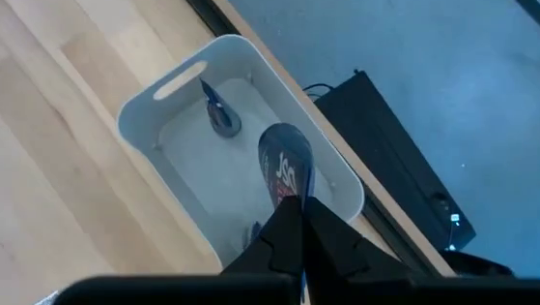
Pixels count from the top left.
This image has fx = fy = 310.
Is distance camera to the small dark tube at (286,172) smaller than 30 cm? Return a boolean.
True
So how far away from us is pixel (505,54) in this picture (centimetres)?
Approx. 122.3 cm
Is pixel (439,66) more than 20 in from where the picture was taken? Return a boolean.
True
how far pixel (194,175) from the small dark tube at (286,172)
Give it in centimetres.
Approx. 22.5 cm
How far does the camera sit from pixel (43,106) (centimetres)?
Approx. 34.7 cm
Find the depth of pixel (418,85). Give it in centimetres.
Approx. 119.7 cm
